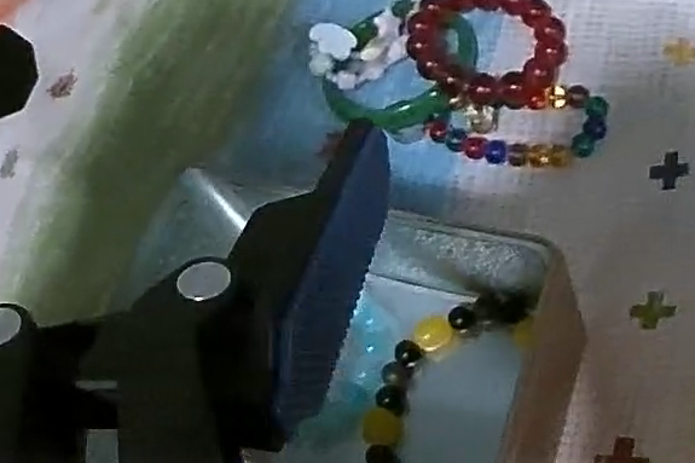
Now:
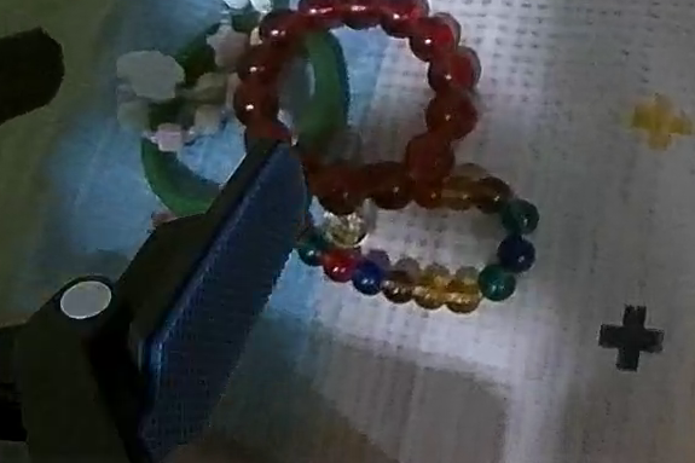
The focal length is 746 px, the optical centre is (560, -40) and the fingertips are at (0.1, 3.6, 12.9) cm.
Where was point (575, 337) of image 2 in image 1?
[634, 175]
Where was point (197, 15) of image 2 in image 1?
[358, 9]
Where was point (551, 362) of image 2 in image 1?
[619, 190]
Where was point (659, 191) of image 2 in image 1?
[683, 89]
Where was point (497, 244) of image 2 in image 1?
[582, 124]
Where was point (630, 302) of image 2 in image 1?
[668, 150]
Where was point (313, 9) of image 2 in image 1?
out of view
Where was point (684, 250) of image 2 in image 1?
out of view
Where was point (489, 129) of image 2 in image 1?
[574, 62]
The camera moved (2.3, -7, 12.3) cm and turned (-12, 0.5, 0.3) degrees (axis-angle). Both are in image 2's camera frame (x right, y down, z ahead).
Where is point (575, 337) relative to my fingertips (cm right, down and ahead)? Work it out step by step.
In image 1: (634, 175)
Lens distortion: too large to triangulate
Estimated depth ≈ 16.7 cm
Right of the camera ≈ 0.4 cm
Down from the camera ≈ 9.3 cm
From the fingertips = (right, down, depth) - fingertips = (0.4, 9.3, 16.7) - (0.1, 3.6, 12.9) = (0.3, 5.7, 3.8) cm
Would closing now pinch that exact spot? no
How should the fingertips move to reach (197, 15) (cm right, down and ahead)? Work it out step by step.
In image 1: (358, 9)
Lens distortion: significant, but it mostly cancels in the depth
Without the rotation = (358, 9) rotated by (12, -0.5, -0.3) degrees = (349, -147)
Parallax in y = -147 - 15 = -162 px
Pixels from centre = -147 - (-40) = -107 px
Depth = (focal length · move down - pixels from centre · move ahead) / parallax = (746 · (-7) - (-107) · 12.3) / (-162) = (-5222 - (-1316.1)) / (-162) = -3905.9 / (-162) = 24.1 cm
Right of the camera ≈ -12.8 cm
Down from the camera ≈ 1.9 cm
From the fingertips = (right, down, depth) - fingertips = (-12.8, 1.9, 24.1) - (0.1, 3.6, 12.9) = (-12.9, -1.7, 11.2) cm
Would closing now pinch that exact spot? no
